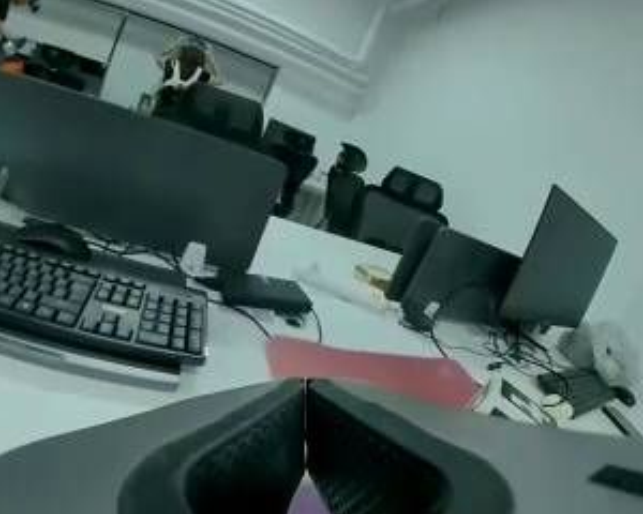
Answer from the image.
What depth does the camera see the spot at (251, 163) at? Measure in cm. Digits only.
55.5
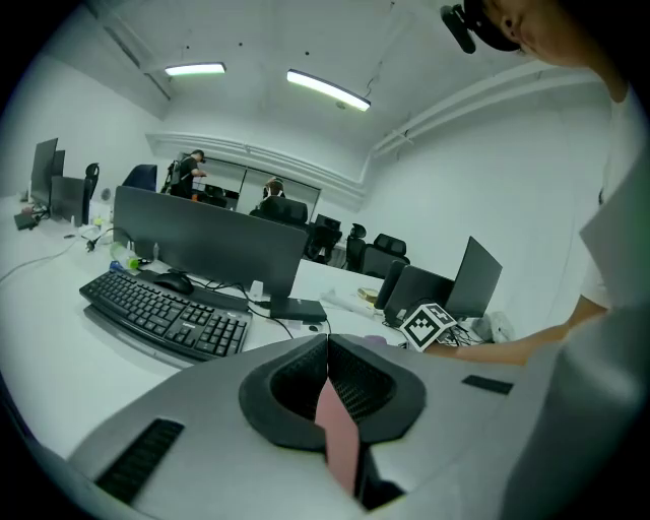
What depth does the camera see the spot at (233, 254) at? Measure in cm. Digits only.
43.5
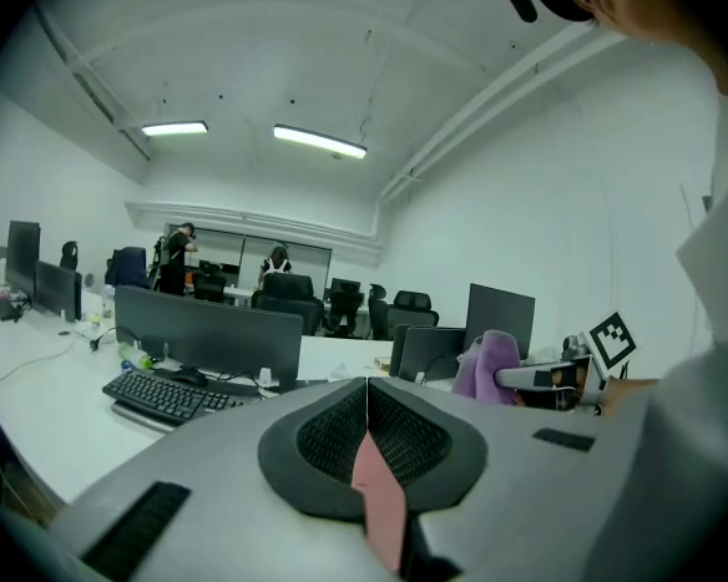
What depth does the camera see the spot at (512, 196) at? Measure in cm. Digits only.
124.7
